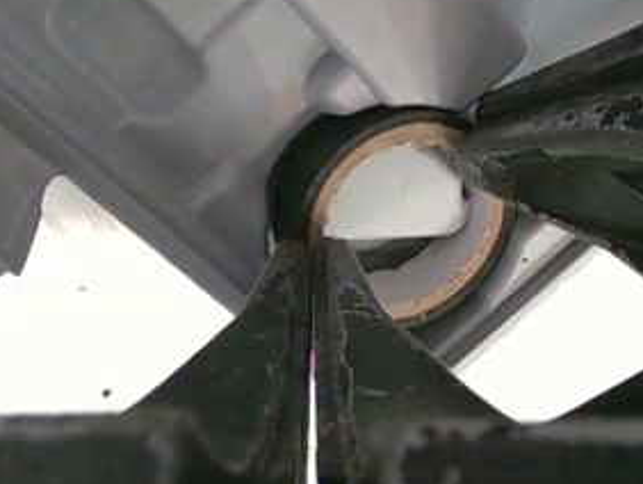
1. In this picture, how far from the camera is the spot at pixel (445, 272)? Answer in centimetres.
16.4 cm from the camera.
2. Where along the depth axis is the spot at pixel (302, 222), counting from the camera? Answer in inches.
Around 5.8 in.
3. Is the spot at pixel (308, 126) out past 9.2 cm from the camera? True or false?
True
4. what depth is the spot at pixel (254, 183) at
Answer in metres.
0.152 m.
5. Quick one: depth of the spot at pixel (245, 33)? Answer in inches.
Its depth is about 5.5 in.
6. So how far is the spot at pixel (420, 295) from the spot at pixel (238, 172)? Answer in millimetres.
~41 mm
